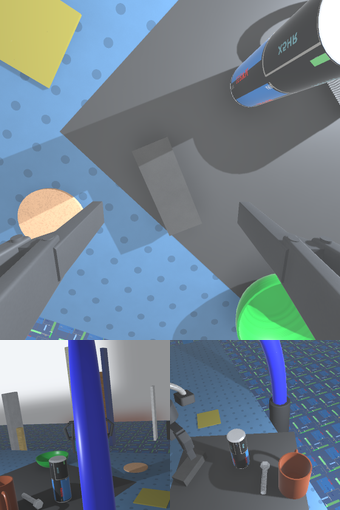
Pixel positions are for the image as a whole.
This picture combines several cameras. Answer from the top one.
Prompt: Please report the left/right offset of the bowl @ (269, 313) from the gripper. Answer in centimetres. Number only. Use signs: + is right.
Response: +15.9

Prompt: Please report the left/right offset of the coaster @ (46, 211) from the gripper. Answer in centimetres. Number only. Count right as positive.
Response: -17.0

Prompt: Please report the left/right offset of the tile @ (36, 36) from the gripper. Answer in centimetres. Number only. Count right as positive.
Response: -15.4

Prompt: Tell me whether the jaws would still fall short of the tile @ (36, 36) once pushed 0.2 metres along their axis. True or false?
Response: false

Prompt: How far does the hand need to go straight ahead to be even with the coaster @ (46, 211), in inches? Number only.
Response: 3.7

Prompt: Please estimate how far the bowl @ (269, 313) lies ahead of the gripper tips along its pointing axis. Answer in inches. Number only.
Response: 4.0

